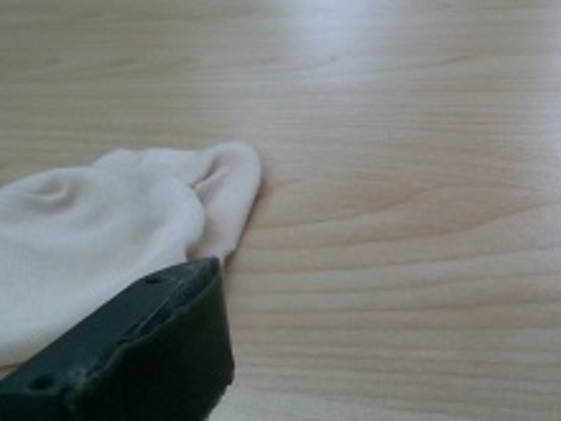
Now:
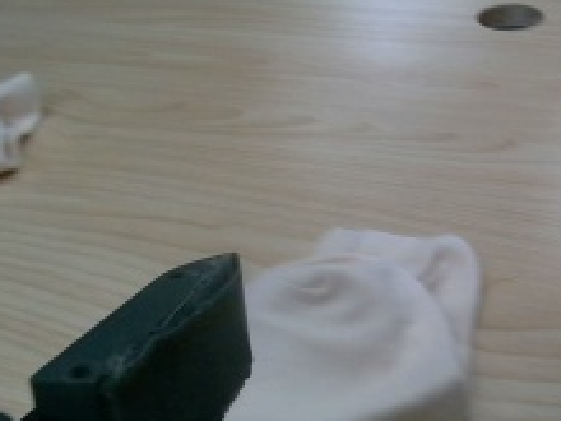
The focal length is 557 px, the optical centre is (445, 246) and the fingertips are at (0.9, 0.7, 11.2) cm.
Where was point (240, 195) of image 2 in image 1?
[32, 133]
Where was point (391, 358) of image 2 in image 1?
[129, 259]
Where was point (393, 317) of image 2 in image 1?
[139, 218]
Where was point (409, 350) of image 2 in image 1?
[151, 250]
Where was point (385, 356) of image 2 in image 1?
[122, 257]
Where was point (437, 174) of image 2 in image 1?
[245, 93]
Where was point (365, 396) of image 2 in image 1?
[91, 298]
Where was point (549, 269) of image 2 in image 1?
[341, 165]
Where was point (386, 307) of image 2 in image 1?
[129, 207]
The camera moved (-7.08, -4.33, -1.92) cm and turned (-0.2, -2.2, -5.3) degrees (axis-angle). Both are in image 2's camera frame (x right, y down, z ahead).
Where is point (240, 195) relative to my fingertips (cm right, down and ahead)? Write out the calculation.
Same point in image 1: (32, 133)
Lens distortion: small
Without the rotation = (32, 133) rotated by (0.2, 2.2, 5.3) degrees = (76, 98)
Disparity in x = 76 - 240 = -164 px
Pixels from centre = 76 - 445 = -369 px
Depth = (focal length × move right - pixels from centre × move ahead) / disparity = (557 × (-7.08) - (-369) × (-1.92)) / (-164) = (-3943.56 - 708.48) / (-164) = -4652.04 / (-164) = 28.4 cm
Right of the camera = (x - centre x) × depth / focal length = (240 - 445) × 28.4 / 557 = -10.5 cm
Down from the camera = (y - centre y) × depth / focal length = (195 - 246) × 28.4 / 557 = -2.6 cm
Offset = (right, down, depth) - fingertips = (-10.5, -2.6, 28.4) - (0.9, 0.7, 11.2) = (-11.4, -3.3, 17.2) cm
Is that point where the fingertips would close? no
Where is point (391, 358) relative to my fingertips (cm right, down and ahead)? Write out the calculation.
Same point in image 1: (129, 259)
Lens distortion: small
Without the rotation = (129, 259) rotated by (0.2, 2.2, 5.3) degrees = (157, 229)
Disparity in x = 157 - 391 = -234 px
Pixels from centre = 157 - 445 = -288 px
Depth = (focal length × move right - pixels from centre × move ahead) / disparity = (557 × (-7.08) - (-288) × (-1.92)) / (-234) = (-3943.56 - 552.96) / (-234) = -4496.52 / (-234) = 19.2 cm
Right of the camera = (x - centre x) × depth / focal length = (391 - 445) × 19.2 / 557 = -1.9 cm
Down from the camera = (y - centre y) × depth / focal length = (358 - 246) × 19.2 / 557 = 3.9 cm
Offset = (right, down, depth) - fingertips = (-1.9, 3.9, 19.2) - (0.9, 0.7, 11.2) = (-2.8, 3.2, 8.0) cm
Is that point where the fingertips would close? no
